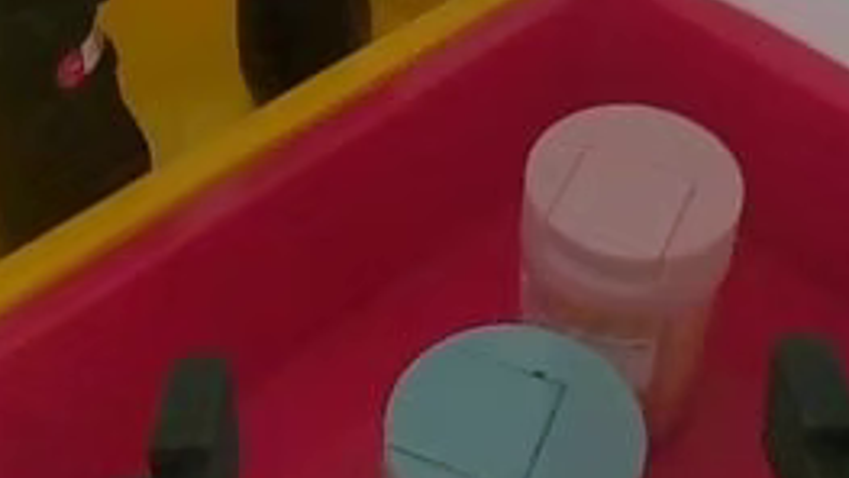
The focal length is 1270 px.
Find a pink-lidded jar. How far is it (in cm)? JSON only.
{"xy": [634, 195], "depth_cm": 28.4}
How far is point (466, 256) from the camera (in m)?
0.37
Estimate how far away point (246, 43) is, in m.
0.40
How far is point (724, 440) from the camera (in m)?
0.33
